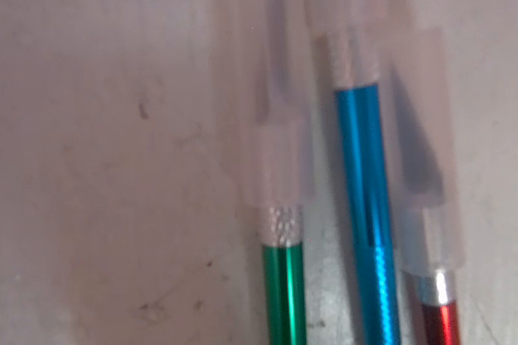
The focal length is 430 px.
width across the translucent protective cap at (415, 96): 0.5 inches
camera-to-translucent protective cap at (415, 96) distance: 3.1 inches
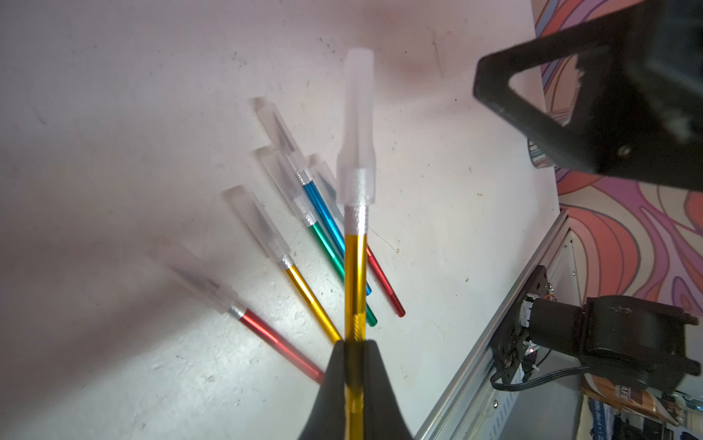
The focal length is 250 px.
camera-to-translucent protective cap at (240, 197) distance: 5.5 inches
